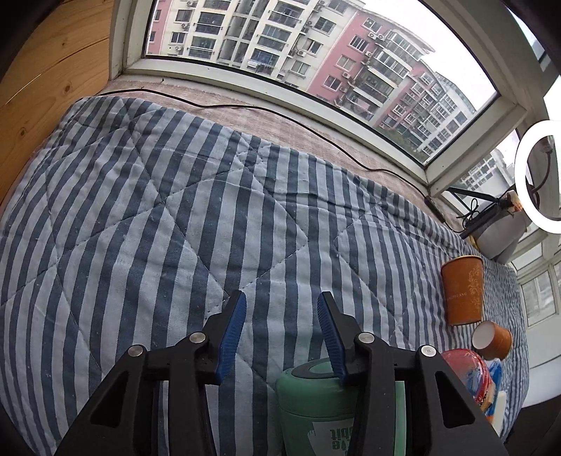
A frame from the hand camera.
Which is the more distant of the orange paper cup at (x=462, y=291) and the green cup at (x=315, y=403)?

The orange paper cup

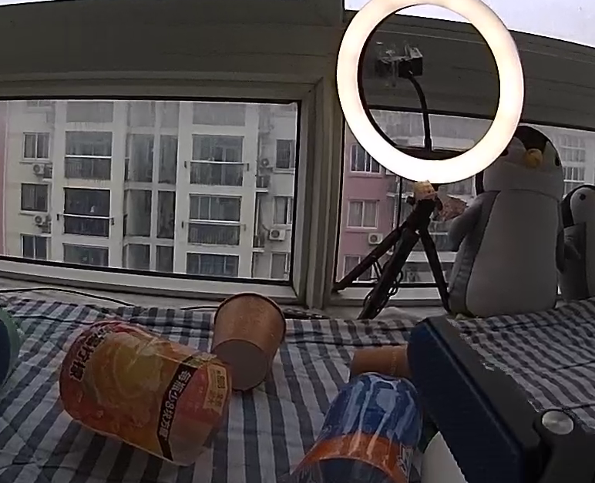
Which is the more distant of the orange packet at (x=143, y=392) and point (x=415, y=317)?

Point (x=415, y=317)

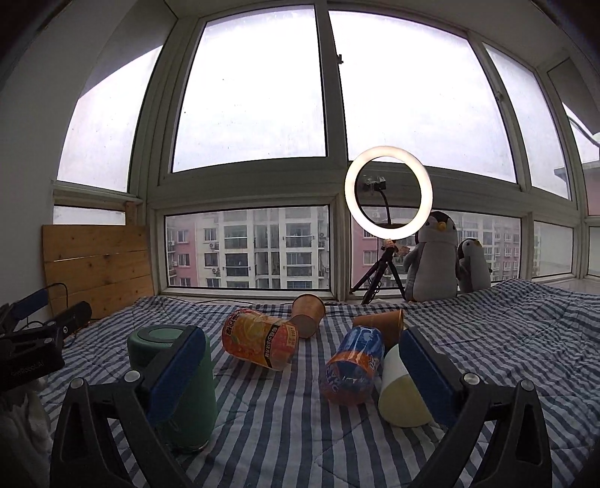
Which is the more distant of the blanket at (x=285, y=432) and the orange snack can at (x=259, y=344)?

The orange snack can

